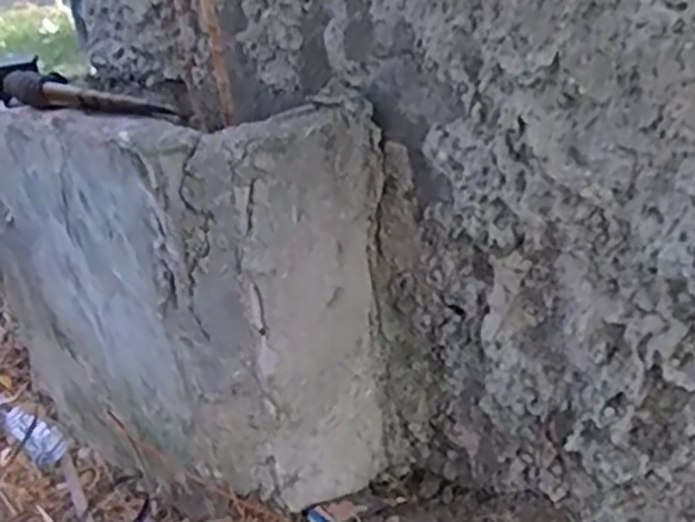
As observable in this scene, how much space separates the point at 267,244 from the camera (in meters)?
0.95

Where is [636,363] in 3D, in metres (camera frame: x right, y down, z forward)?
(0.304, 0.111, 0.903)

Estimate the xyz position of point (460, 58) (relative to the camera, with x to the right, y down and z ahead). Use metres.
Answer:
(0.118, -0.216, 0.934)

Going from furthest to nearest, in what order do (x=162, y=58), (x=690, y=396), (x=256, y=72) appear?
1. (x=162, y=58)
2. (x=256, y=72)
3. (x=690, y=396)

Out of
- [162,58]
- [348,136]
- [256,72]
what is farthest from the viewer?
[162,58]

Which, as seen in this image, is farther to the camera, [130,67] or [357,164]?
[130,67]

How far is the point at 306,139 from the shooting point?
3.125ft

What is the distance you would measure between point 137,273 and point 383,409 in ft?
1.33

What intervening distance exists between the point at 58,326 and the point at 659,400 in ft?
2.94

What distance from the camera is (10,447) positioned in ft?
4.52

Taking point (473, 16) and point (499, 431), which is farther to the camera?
point (499, 431)

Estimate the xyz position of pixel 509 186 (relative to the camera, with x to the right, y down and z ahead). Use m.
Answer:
(0.173, -0.077, 0.929)

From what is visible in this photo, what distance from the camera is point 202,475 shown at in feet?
3.67

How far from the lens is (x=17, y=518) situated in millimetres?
1245

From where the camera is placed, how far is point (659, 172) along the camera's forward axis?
2.691ft

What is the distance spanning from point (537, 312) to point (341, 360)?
0.26 meters

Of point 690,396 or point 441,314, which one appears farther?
point 441,314

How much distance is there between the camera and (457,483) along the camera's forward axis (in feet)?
3.78

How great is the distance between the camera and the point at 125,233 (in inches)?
40.05

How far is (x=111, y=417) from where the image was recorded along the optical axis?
1.28 meters

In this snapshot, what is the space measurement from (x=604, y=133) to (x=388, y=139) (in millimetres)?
271

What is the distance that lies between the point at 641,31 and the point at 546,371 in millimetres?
391

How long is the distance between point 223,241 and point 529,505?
520mm
